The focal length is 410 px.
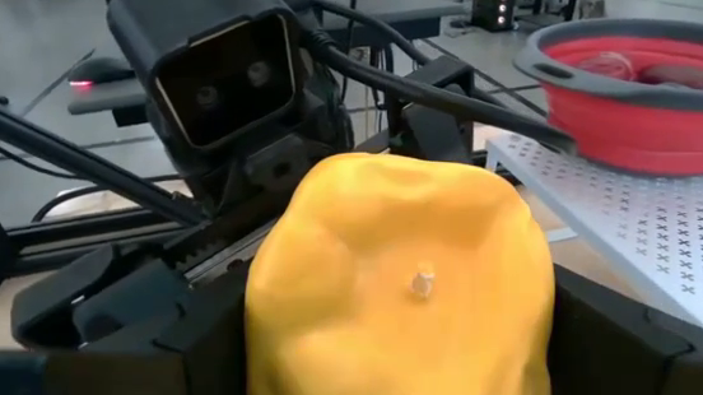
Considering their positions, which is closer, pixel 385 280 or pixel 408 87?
pixel 385 280

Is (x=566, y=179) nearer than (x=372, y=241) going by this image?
No

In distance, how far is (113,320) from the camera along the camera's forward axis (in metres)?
0.110

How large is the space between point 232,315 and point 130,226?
0.465 meters

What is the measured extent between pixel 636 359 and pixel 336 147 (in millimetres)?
121

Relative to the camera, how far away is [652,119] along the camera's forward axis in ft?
0.872

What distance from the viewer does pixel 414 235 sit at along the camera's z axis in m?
0.079

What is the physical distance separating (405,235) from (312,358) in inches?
1.08

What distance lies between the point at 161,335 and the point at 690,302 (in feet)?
0.822

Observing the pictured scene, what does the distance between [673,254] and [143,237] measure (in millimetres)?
475

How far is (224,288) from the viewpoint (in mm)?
82

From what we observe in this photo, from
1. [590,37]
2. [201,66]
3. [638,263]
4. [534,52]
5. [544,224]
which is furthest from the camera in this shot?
[544,224]

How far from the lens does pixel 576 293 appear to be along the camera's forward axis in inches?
3.15

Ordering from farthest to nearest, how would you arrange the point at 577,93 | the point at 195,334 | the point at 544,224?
the point at 544,224 → the point at 577,93 → the point at 195,334

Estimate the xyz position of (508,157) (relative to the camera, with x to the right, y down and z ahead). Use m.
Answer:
(0.130, -0.033, 0.341)

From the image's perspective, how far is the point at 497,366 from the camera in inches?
2.71

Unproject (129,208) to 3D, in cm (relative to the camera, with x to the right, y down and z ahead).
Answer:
(-26.5, 1.3, 49.7)

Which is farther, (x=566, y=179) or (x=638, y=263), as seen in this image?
(x=566, y=179)

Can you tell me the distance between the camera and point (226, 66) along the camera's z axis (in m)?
0.131

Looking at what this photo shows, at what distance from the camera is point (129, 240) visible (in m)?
0.460

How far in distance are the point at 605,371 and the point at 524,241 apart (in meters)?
0.026

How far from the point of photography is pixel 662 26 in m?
0.366

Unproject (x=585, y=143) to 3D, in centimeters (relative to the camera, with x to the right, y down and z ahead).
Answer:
(17.9, -4.1, 31.3)
